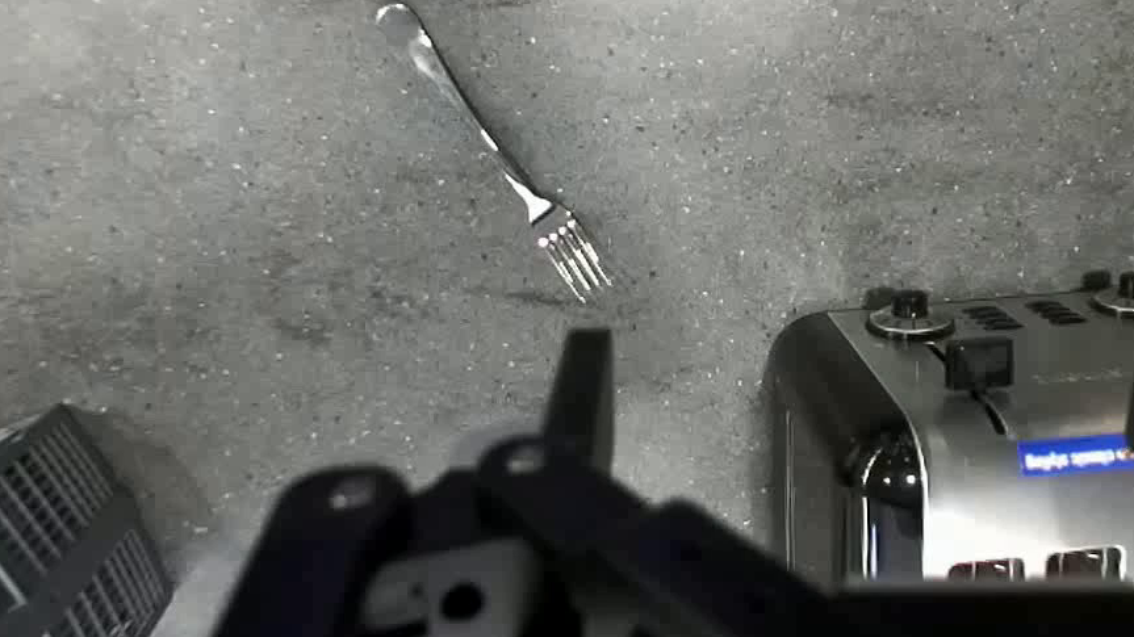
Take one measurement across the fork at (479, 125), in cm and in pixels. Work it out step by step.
Real size ≈ 20.0 cm
Opposite edges: (390, 3), (600, 290)
Apparent size = √((600 − 390)² + (290 − 3)²) = 356 px
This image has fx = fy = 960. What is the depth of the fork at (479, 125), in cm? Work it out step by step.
Distance = focal length × real size / apparent size = 960 × 20.0 / 356 = 53.9 cm
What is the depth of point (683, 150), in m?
0.565
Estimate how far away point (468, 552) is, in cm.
11.1
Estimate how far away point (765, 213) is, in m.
0.581
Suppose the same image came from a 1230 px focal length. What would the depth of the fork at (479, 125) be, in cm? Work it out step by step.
Distance = focal length × real size / apparent size = 1230 × 20.0 / 356 = 69.1 cm
